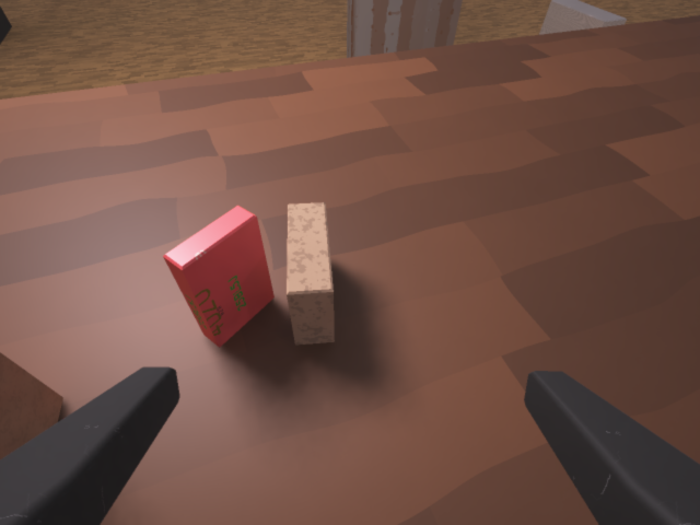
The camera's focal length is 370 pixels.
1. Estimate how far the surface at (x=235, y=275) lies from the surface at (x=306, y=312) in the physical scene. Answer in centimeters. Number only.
3
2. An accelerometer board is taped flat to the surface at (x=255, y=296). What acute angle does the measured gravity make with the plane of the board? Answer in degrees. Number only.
0
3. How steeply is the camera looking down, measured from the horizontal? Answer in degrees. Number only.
48
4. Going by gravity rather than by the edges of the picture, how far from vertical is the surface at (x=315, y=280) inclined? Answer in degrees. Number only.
90
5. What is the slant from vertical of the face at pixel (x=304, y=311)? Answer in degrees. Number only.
0
